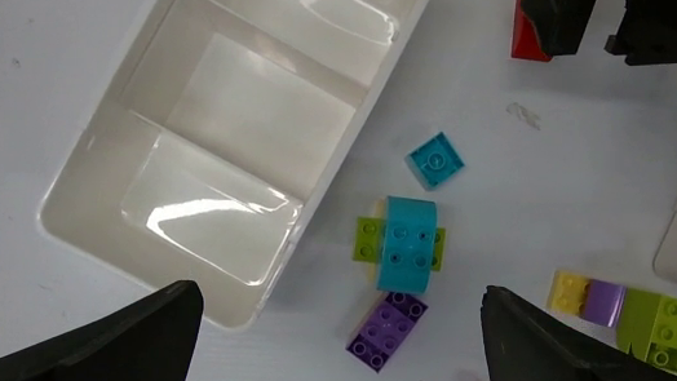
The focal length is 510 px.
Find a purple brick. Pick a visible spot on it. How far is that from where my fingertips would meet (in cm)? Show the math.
Where the fingertips would meet: pixel (334, 295), depth ≈ 14.9 cm
Purple brick: pixel (604, 304), depth ≈ 36.8 cm
Ahead = object depth − fingertip depth = 36.8 − 14.9 = 21.9 cm
Right of the fingertips ≈ 18.8 cm
Down from the fingertips ≈ 3.1 cm
Distance = √(ahead² + right² + down²) = √(21.9² + 18.8² + 3.1²) = 29.0 cm
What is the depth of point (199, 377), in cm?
38.9
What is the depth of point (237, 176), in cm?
38.5
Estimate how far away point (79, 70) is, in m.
0.377
